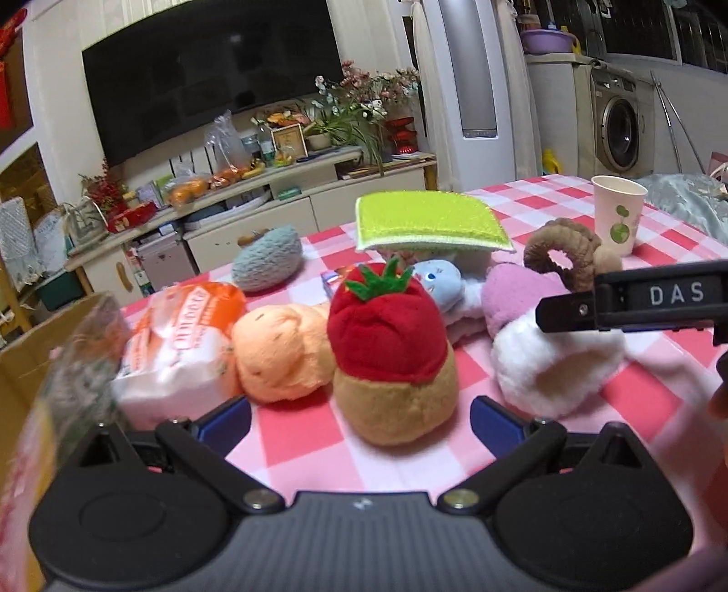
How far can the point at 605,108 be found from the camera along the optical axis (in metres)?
1.149

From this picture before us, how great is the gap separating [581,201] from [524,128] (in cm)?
103.8

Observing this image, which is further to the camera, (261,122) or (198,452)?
(261,122)

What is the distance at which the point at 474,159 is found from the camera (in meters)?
1.304

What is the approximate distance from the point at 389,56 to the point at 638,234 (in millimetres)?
1517

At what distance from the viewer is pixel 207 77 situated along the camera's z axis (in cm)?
105.0

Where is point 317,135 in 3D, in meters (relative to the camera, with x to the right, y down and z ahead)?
(-0.196, -0.807, 1.306)

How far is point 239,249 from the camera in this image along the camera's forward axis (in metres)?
1.263

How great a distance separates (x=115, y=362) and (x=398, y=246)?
0.750ft

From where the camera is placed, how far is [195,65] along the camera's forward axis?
998 mm

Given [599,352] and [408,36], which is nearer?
[599,352]

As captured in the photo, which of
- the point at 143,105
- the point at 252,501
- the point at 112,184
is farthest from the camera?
the point at 112,184

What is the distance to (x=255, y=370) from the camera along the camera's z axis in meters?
0.207

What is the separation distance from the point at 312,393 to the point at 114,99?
160.5cm

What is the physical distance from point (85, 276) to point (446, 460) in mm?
1554

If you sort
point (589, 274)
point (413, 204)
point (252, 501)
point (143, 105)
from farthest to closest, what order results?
1. point (143, 105)
2. point (413, 204)
3. point (589, 274)
4. point (252, 501)

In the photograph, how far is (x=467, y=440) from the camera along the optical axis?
7.10 inches

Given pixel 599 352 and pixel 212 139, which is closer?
pixel 599 352

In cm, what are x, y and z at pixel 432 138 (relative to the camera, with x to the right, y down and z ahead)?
(31.2, -81.6, 134.0)

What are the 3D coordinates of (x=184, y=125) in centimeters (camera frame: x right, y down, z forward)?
(-76.5, -83.9, 113.3)

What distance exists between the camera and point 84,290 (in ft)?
3.678

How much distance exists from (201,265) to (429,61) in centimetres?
127.6

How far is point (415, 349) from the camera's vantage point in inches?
6.25
